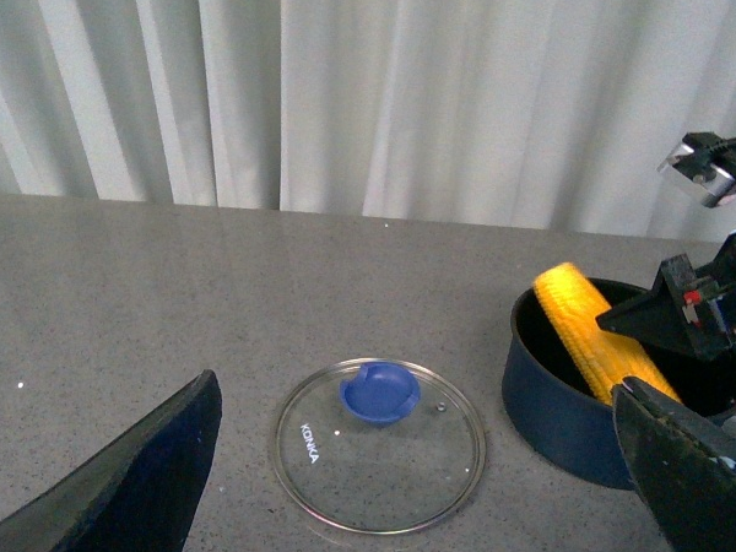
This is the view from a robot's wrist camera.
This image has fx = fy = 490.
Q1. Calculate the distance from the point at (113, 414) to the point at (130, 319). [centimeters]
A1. It comes to 14.1 cm.

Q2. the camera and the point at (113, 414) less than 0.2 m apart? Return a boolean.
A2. false

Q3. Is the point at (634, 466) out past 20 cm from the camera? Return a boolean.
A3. false

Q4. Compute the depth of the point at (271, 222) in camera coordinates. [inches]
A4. Approximately 29.2 in.

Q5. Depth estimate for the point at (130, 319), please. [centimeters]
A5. 52.3 cm or so.

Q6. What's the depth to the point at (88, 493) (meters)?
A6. 0.065 m.

